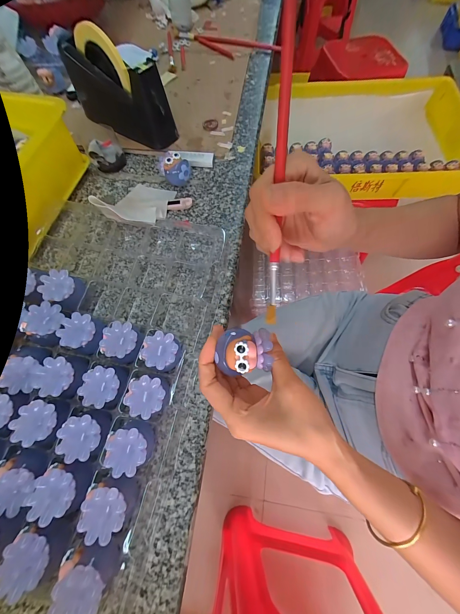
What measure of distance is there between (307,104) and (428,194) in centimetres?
45.9

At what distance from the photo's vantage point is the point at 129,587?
0.22 meters

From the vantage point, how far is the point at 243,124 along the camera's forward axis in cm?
45.8

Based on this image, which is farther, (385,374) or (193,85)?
(193,85)

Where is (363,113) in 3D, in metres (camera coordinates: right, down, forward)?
(0.443, -0.643, 0.804)

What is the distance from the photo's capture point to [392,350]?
305mm

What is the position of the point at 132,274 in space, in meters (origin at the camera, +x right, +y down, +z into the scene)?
(-0.138, -0.046, 0.341)

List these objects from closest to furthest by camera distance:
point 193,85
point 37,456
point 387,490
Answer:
point 387,490, point 37,456, point 193,85

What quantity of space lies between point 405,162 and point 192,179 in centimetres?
65.2

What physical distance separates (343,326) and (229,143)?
37.7 cm

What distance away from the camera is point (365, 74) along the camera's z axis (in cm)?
94.7

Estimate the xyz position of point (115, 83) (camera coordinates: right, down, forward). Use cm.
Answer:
(-18.4, -35.9, 38.7)

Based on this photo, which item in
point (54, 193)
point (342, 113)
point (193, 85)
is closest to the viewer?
point (54, 193)

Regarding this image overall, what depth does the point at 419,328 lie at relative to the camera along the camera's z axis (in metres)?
0.30

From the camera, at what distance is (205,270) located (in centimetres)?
33.9

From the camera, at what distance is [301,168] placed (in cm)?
17.6

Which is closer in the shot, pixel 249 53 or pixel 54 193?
pixel 54 193

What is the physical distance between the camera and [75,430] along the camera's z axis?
224 mm

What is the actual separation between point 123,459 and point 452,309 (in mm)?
335

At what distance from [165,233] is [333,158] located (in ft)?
2.01

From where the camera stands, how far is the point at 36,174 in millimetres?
377

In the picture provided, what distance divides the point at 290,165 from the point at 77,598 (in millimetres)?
355

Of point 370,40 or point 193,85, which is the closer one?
point 193,85
